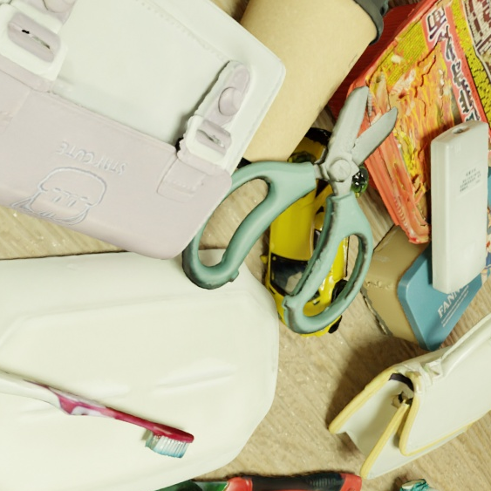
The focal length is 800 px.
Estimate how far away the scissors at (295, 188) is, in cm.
50.2
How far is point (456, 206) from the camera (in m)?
0.624
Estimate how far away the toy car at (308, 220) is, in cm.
57.4
